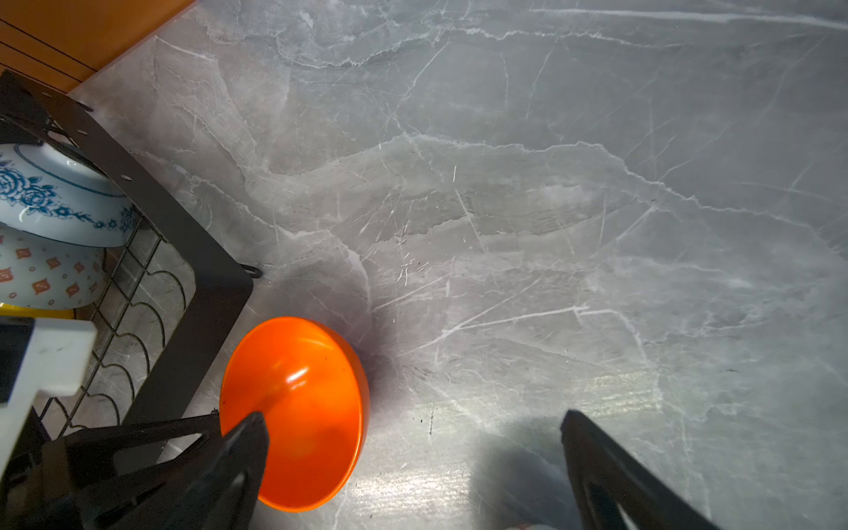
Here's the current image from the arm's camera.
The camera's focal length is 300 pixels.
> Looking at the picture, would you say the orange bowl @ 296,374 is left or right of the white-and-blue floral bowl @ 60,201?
Right
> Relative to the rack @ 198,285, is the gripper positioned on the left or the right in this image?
Right
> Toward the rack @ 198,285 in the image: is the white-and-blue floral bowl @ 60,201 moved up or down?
Down
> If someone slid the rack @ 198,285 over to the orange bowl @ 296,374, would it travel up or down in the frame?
Down
